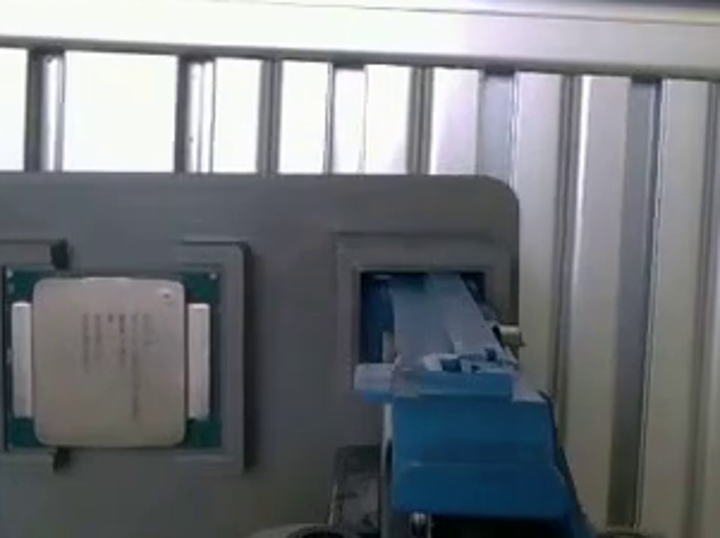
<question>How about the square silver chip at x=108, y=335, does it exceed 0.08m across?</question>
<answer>no</answer>
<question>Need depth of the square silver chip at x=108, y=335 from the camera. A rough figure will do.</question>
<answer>about 23cm</answer>
